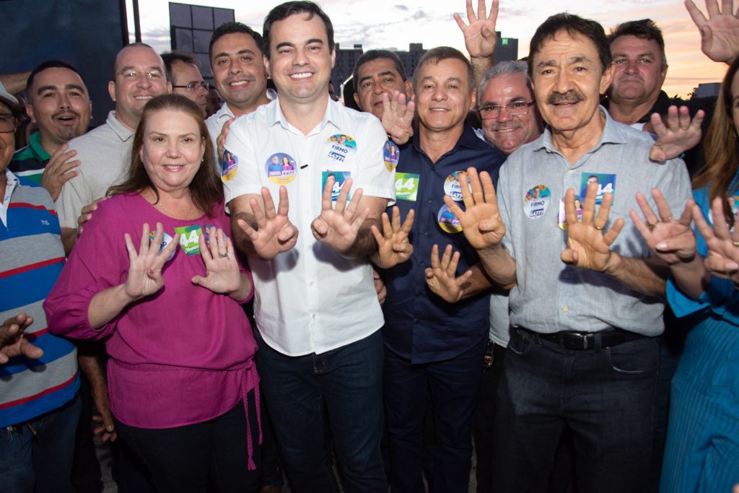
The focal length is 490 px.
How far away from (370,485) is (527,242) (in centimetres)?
137

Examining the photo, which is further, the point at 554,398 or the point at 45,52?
the point at 45,52

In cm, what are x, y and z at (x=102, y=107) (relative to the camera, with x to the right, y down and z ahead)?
(-317, -166, 586)

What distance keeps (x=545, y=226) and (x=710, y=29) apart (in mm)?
1369

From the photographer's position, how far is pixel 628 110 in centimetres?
317

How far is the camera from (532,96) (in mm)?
2861

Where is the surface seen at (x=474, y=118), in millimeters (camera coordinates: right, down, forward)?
(826, -1005, 3871)

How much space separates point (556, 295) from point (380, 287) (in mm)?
946

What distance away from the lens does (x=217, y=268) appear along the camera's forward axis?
2090mm

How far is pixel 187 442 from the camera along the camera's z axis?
6.82 ft

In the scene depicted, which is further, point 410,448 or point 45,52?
point 45,52

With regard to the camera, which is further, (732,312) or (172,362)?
(172,362)

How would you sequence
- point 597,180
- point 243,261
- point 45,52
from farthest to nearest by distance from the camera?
point 45,52, point 243,261, point 597,180

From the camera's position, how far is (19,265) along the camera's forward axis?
205cm

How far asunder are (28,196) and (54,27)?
14.1 feet

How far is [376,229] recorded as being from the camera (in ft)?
7.03

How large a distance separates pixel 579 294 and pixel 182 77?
3.50 metres

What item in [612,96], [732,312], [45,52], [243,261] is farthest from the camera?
[45,52]

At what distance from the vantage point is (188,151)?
2176 millimetres

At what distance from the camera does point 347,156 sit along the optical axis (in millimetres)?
2207

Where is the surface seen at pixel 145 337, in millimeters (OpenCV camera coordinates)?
(-927, 376, 2035)

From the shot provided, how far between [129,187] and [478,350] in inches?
73.1

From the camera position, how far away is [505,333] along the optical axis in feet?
8.45
